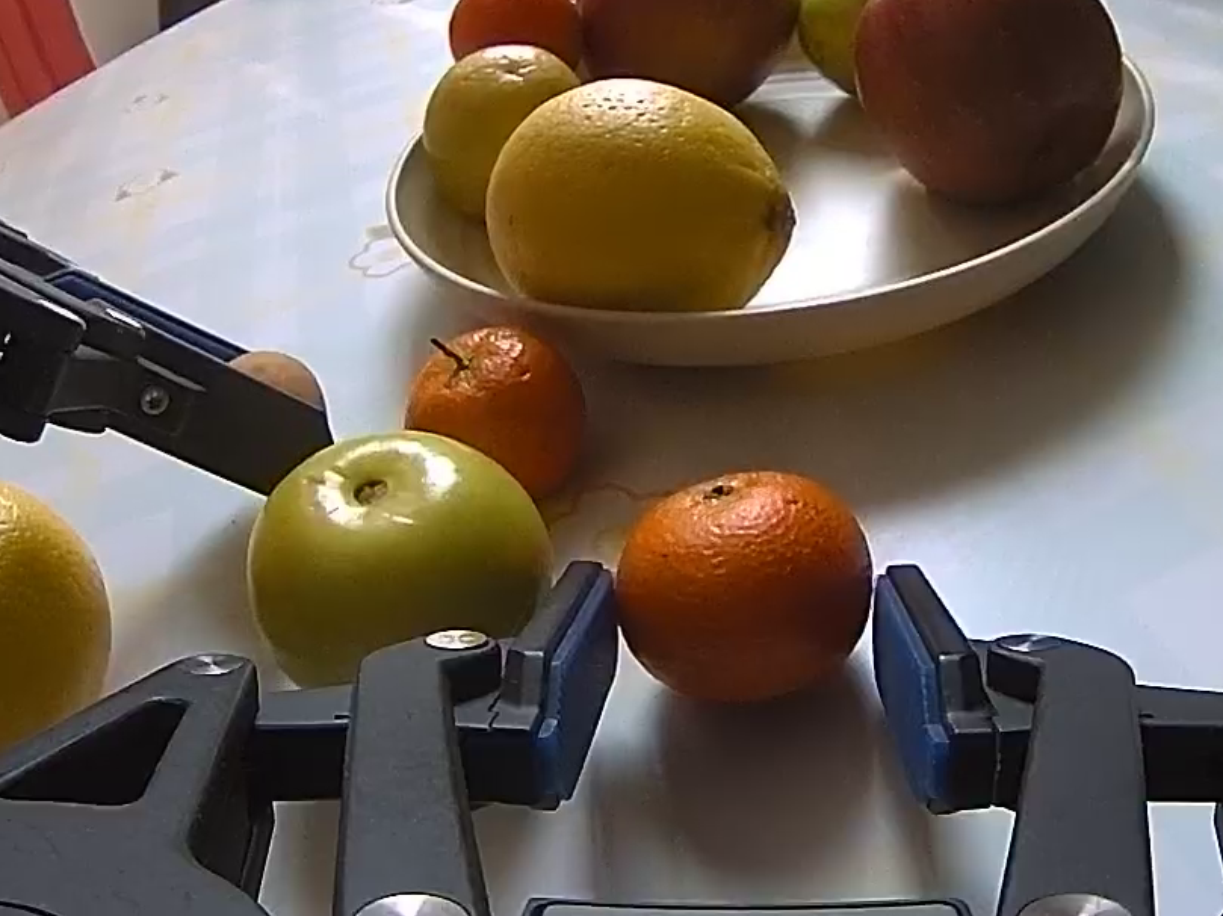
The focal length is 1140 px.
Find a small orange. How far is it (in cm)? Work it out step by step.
Position in the image: (743, 584)
Opposite edges: (743, 472), (743, 702)
Apparent size = 702 − 472 = 230 px
Real size ≈ 2.9 cm
Distance from the camera = focal length × real size ÷ apparent size = 1140 × 2.9 ÷ 230 = 14.4 cm
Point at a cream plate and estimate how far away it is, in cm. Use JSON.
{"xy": [860, 203], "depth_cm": 28.5}
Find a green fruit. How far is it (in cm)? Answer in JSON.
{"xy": [399, 537], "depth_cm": 14.1}
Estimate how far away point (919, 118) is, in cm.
25.4
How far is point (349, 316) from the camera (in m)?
0.285
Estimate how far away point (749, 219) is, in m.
0.220
